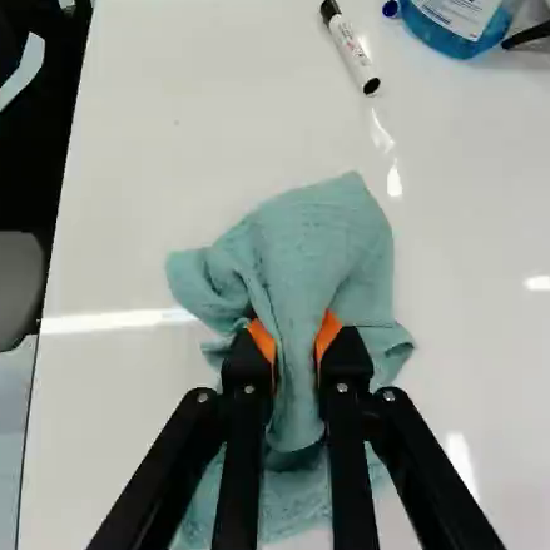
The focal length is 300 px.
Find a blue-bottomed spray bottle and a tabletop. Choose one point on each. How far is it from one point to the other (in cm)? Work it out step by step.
Blue-bottomed spray bottle: at (464, 3), depth ~ 25.5 cm
Tabletop: at (155, 120), depth ~ 26.6 cm
Gap across the image ~ 28.9 cm
Depth gap = 26.6 - 25.5 = 1.1 cm
Total distance = sqrt(gap across the image**2 + depth gap**2) = sqrt(28.9**2 + 1.1**2) = 28.9 cm
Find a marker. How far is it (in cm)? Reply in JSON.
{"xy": [350, 48], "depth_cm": 28.2}
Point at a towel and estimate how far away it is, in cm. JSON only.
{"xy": [313, 251], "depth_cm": 14.4}
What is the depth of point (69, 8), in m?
0.529
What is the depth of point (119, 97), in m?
0.274
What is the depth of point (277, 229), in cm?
14.6
